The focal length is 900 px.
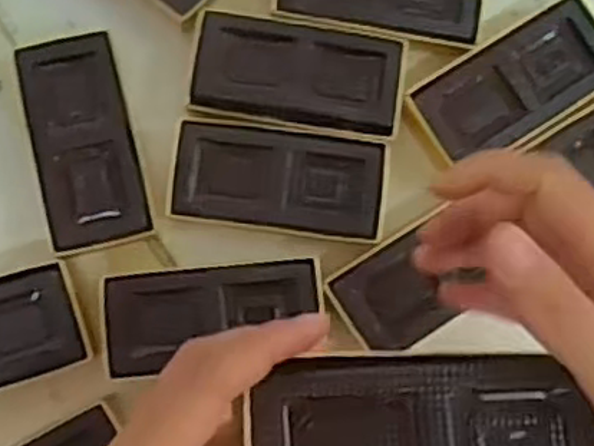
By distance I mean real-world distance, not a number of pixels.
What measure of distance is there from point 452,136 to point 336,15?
9.2cm

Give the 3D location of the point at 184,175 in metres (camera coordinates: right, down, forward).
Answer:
(-0.060, -0.025, 0.478)

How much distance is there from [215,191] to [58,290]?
97 millimetres

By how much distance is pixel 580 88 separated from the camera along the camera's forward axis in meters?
0.492

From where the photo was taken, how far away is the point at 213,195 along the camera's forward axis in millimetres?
479

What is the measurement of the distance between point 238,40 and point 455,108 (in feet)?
0.405

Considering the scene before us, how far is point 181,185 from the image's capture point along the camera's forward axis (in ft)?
1.567

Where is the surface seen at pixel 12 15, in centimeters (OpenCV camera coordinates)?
(-16.3, -11.9, 50.5)

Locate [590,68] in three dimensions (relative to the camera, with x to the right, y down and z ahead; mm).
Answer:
(162, -86, 494)

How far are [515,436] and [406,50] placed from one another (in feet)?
0.866

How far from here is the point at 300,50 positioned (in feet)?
1.593

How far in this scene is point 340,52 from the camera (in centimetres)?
48.7

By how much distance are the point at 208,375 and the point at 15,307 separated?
24.4 centimetres

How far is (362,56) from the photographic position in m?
0.486

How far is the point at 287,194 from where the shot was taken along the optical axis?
483 millimetres

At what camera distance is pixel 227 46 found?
48.1 cm

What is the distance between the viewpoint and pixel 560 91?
0.493 meters
